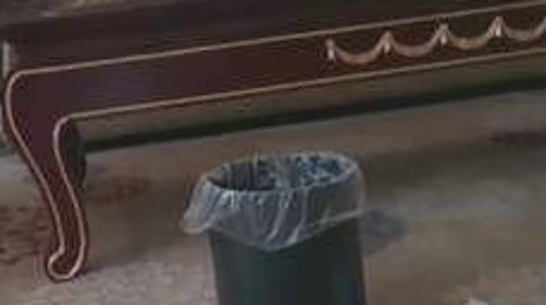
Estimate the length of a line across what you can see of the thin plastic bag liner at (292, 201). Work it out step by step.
Real size ≈ 23.9 cm
Edges: (187, 212), (363, 194)
Apparent size = √((363 − 187)² + (212 − 194)²) = 177 px
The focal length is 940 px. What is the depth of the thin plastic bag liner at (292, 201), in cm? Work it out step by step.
Distance = focal length × real size ÷ apparent size = 940 × 23.9 ÷ 177 = 126.9 cm
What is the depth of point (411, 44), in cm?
176.9
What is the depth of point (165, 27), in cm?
171.3
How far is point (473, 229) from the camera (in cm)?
176.4
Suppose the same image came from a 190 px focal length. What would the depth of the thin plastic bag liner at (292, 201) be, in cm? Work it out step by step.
Distance = focal length × real size ÷ apparent size = 190 × 23.9 ÷ 177 = 25.7 cm
